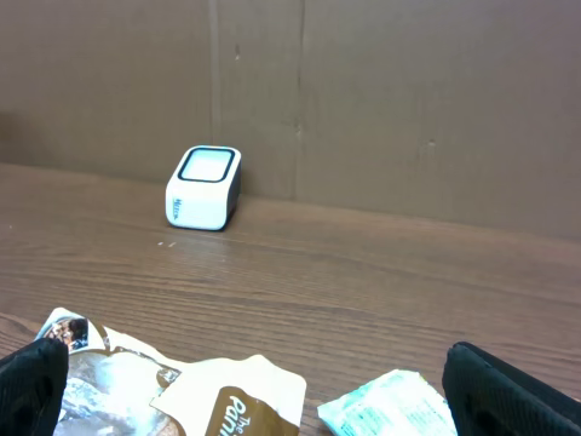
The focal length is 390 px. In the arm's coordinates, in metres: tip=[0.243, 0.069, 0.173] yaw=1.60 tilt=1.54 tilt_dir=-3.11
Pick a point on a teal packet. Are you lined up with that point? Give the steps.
Teal packet: pixel (397, 406)
Where the gripper would land if lowered vertically: below the image
Offset right in the image ≈ 0.094 m
Offset up in the image ≈ 0.110 m
Image right, in the arm's axes = (cos(yaw), sin(yaw)) = (cos(1.60), sin(1.60)) = (-0.029, 1.000)
Image up, in the arm's axes = (-sin(yaw), cos(yaw)) = (-1.000, -0.029)
Move = offset right × image right + offset up × image up = 0.094 × (-0.029, 1.000) + 0.110 × (-1.000, -0.029) = (-0.113, 0.091) m
Goal = tip + move = (0.243, 0.069) + (-0.113, 0.091) = (0.130, 0.160) m
Distance to move = √((-0.113)² + 0.091²) = 0.145 m
Lined up (within 0.02 m)? 0.145 ≥ 0.02, so no
